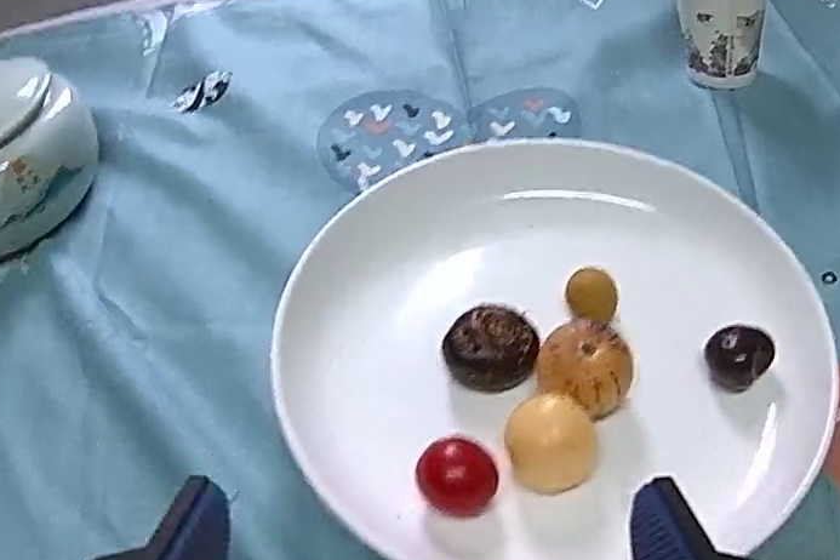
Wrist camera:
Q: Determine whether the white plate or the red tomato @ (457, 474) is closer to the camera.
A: the red tomato
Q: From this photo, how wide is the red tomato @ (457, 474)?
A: roughly 3.3 centimetres
